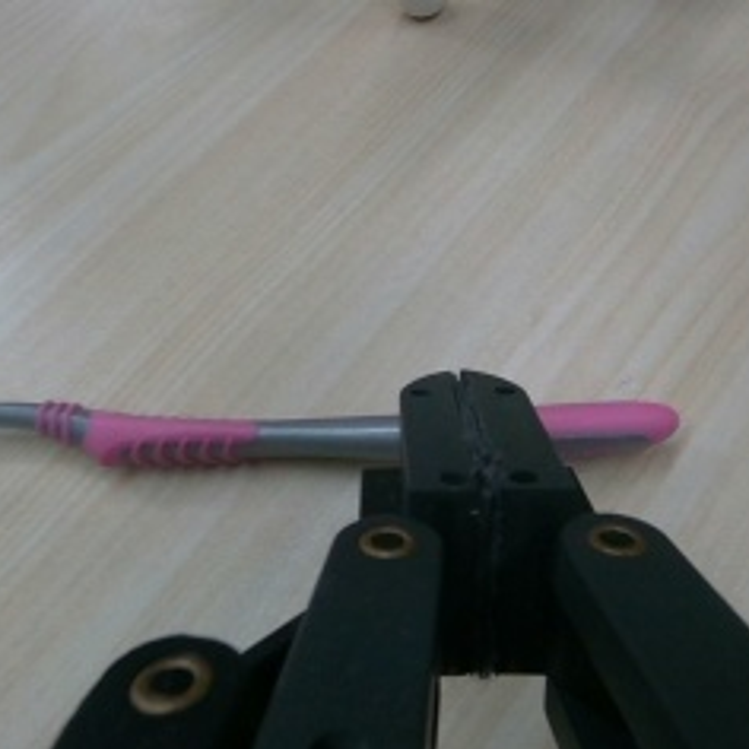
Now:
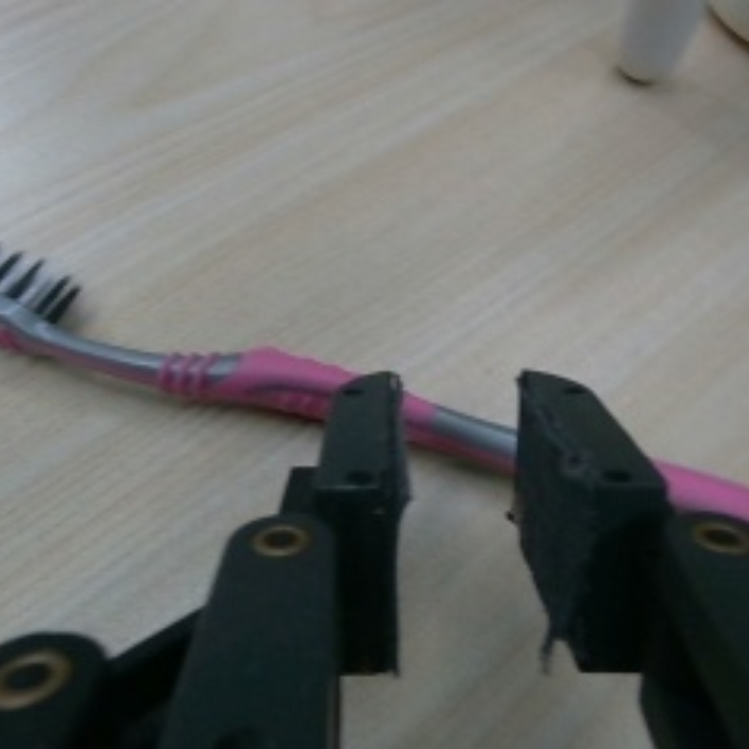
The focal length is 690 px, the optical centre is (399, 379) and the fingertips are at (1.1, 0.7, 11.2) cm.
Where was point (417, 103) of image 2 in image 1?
[243, 90]
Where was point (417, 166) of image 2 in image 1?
[250, 139]
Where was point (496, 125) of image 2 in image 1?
[311, 87]
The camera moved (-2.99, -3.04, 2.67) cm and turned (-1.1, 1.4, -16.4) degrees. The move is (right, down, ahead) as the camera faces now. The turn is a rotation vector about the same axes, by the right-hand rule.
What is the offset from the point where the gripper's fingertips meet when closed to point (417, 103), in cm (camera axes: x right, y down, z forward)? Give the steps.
In image 1: (243, 90)
Lens distortion: small
Corrected for the turn = (243, 90) rotated by (1.1, -1.4, 16.4) degrees = (315, 38)
Disparity in x = 315 - 417 = -102 px
Pixels from centre = 315 - 399 = -84 px
Depth = (focal length * move right - pixels from centre * move ahead) / disparity = (690 * (-2.99) - (-84) * 2.67) / (-102) = (-2063.1 - (-224.28)) / (-102) = -1838.82 / (-102) = 18.0 cm
Right of the camera = (x - centre x) * depth / focal length = (417 - 399) * 18.0 / 690 = 0.5 cm
Down from the camera = (y - centre y) * depth / focal length = (103 - 379) * 18.0 / 690 = -7.2 cm
Offset = (right, down, depth) - fingertips = (0.5, -7.2, 18.0) - (1.1, 0.7, 11.2) = (-0.6, -7.9, 6.8) cm
Between the fingers? no
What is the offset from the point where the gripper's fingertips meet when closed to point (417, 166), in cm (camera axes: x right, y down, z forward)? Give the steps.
In image 1: (250, 139)
Lens distortion: small
Corrected for the turn = (250, 139) rotated by (1.1, -1.4, 16.4) degrees = (308, 88)
Disparity in x = 308 - 417 = -109 px
Pixels from centre = 308 - 399 = -91 px
Depth = (focal length * move right - pixels from centre * move ahead) / disparity = (690 * (-2.99) - (-91) * 2.67) / (-109) = (-2063.1 - (-242.97)) / (-109) = -1820.13 / (-109) = 16.7 cm
Right of the camera = (x - centre x) * depth / focal length = (417 - 399) * 16.7 / 690 = 0.4 cm
Down from the camera = (y - centre y) * depth / focal length = (166 - 379) * 16.7 / 690 = -5.2 cm
Offset = (right, down, depth) - fingertips = (0.4, -5.2, 16.7) - (1.1, 0.7, 11.2) = (-0.7, -5.9, 5.5) cm
Between the fingers? no
